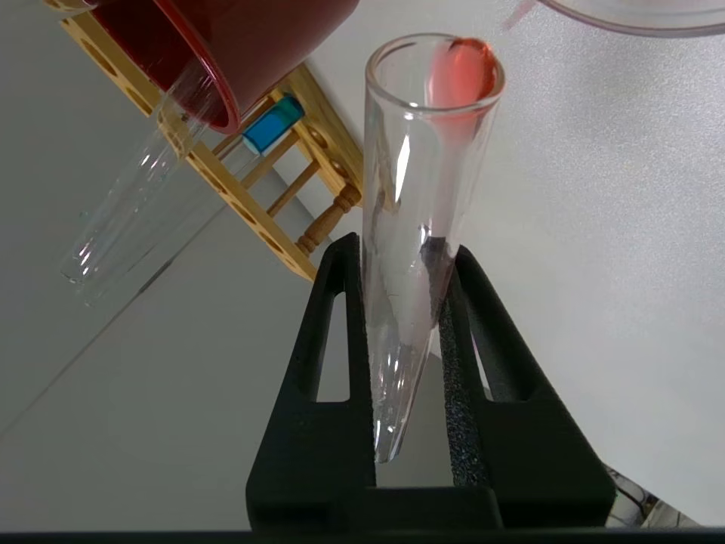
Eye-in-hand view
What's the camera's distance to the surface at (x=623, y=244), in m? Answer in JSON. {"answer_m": 0.22}
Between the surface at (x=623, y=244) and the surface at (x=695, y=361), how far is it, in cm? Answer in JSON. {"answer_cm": 9}
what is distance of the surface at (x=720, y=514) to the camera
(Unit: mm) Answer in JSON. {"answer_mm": 403}
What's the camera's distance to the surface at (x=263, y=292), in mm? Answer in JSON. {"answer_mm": 612}
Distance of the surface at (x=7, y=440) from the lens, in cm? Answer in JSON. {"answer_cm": 49}
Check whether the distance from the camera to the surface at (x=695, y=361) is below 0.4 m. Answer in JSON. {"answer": true}
